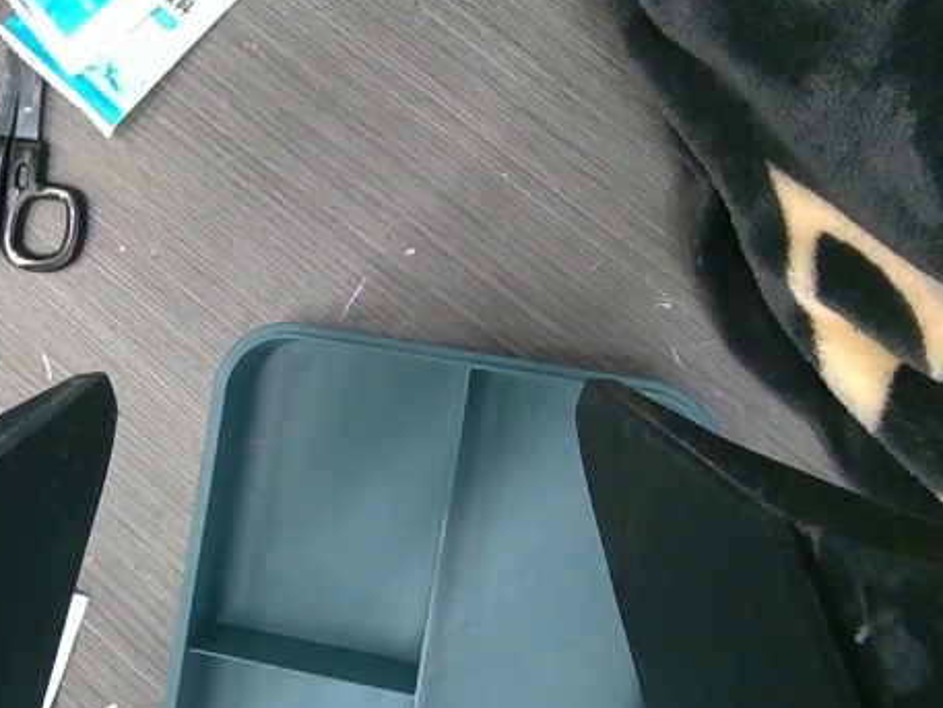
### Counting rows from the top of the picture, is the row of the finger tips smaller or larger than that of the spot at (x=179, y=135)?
larger

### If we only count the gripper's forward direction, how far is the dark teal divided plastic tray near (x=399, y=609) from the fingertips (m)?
about 0.013 m

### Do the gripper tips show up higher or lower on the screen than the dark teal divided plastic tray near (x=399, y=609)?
higher

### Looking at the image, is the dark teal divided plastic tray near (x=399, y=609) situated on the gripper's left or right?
right

